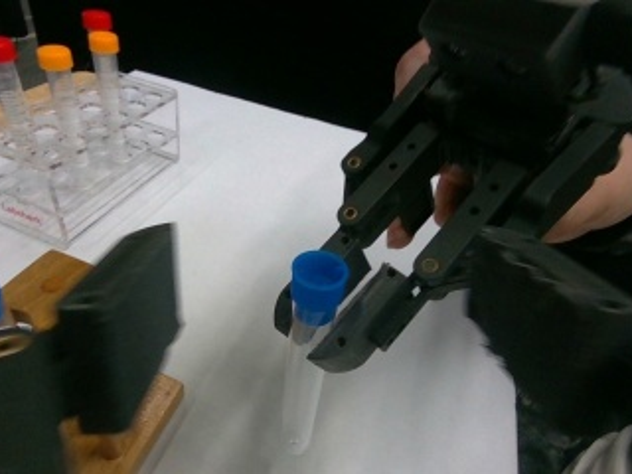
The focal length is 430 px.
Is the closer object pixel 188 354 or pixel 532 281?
pixel 532 281

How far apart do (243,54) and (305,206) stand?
0.661 m

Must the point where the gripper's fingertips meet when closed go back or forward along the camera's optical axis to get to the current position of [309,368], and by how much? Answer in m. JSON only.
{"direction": "forward", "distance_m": 0.041}

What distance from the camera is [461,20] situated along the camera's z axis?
0.137 meters

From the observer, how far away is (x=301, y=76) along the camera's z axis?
2.850 ft

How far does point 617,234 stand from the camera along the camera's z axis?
9.70 inches

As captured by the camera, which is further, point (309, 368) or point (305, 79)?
point (305, 79)

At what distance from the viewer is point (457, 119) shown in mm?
161

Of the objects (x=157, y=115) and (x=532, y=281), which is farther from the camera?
(x=157, y=115)

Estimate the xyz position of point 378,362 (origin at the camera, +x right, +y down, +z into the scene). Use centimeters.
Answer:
(3.9, 8.0, 27.8)

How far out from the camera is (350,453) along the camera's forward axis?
0.230 m

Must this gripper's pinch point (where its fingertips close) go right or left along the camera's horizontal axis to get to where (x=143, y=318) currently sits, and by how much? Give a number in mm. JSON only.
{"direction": "left", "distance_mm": 32}

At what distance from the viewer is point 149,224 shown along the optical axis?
0.342m

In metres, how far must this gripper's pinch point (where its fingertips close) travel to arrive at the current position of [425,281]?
0.043

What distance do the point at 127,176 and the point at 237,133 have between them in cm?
14.7

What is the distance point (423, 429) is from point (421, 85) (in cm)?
18.7

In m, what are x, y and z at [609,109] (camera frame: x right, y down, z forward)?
(0.092, -0.040, 0.142)

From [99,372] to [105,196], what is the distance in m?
0.330

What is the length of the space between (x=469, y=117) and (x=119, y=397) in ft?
0.470

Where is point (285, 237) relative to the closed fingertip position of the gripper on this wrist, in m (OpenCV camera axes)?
(-0.027, -0.007, 0.243)

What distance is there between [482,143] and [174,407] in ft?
0.646

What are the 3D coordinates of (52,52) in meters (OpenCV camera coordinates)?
(-0.181, -0.127, 0.279)

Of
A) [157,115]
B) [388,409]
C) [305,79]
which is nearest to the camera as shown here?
[388,409]

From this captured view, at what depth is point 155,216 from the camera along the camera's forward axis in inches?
13.85

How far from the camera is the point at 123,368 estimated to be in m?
0.069

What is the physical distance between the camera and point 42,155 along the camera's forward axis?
27.3 centimetres

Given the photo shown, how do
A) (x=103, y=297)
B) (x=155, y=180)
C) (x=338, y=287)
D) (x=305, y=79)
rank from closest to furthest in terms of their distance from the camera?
1. (x=103, y=297)
2. (x=338, y=287)
3. (x=155, y=180)
4. (x=305, y=79)
